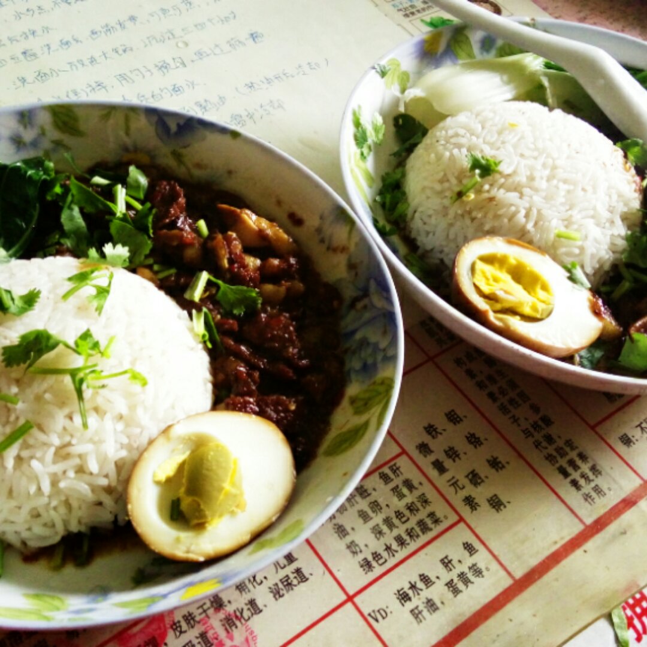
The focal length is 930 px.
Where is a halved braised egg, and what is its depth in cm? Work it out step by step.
Position in the image: (209, 484)
Endpoints: (136, 528), (286, 441)
Apparent size = √((286 − 136)² + (528 − 441)²) = 173 px
Actual size ≈ 5.2 cm
Depth = focal length × actual size / apparent size = 930 × 5.2 / 173 = 28.0 cm
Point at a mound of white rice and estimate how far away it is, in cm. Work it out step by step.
Position in the image: (523, 187)
Endpoints: (407, 171), (640, 200)
Apparent size = √((640 − 407)² + (200 − 171)²) = 235 px
Actual size ≈ 9.4 cm
Depth = focal length × actual size / apparent size = 930 × 9.4 / 235 = 37.2 cm
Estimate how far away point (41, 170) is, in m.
0.330
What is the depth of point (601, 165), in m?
0.375
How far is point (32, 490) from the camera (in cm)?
27.7
